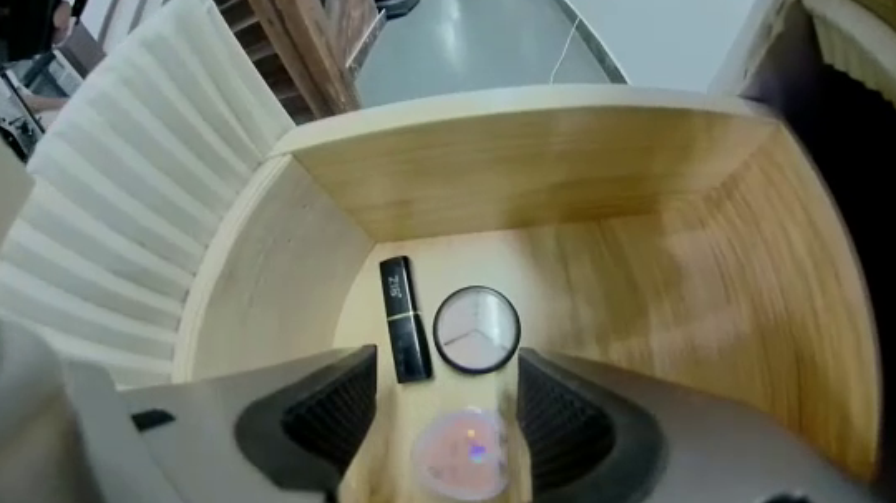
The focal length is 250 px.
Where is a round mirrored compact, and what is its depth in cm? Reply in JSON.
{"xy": [475, 327], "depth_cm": 14.0}
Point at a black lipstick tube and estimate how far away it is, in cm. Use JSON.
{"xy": [399, 317], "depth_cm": 14.6}
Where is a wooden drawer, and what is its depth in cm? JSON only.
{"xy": [576, 168], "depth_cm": 11.7}
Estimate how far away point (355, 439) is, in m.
0.070
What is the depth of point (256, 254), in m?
0.094
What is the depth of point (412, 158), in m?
0.109
